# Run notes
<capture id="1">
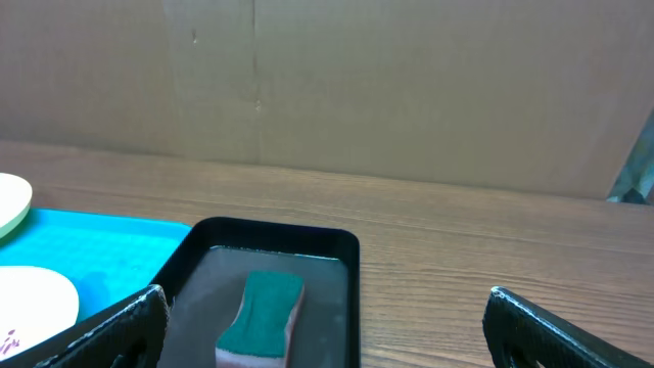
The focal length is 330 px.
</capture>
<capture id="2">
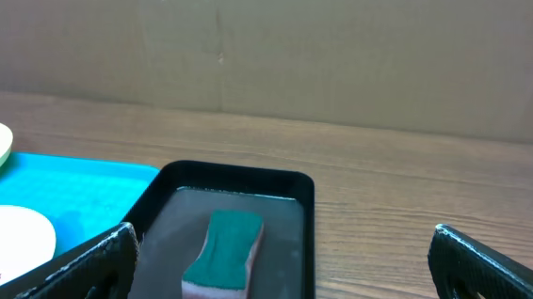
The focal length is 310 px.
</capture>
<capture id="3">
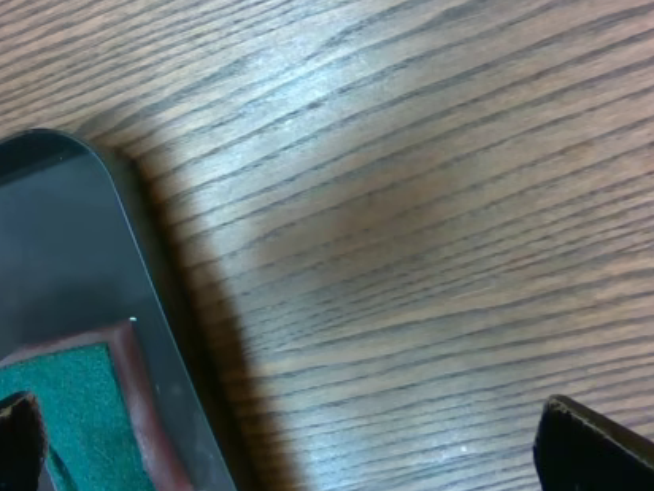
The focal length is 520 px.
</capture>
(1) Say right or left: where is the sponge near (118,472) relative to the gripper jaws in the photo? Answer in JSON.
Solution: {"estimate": "left"}
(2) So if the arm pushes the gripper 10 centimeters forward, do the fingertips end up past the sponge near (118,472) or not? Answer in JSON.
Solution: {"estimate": true}
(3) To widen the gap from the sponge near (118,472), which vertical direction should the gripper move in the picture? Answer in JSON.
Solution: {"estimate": "up"}
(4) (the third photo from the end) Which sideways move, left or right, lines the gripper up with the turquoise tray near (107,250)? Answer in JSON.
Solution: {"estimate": "left"}
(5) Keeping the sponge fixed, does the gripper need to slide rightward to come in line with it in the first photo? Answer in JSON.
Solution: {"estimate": false}
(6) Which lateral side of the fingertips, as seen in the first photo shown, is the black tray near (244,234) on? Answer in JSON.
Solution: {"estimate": "left"}
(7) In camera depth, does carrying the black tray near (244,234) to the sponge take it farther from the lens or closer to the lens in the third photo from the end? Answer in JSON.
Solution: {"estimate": "closer"}
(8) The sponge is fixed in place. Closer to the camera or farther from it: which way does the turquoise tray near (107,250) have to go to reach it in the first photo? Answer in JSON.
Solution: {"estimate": "closer"}
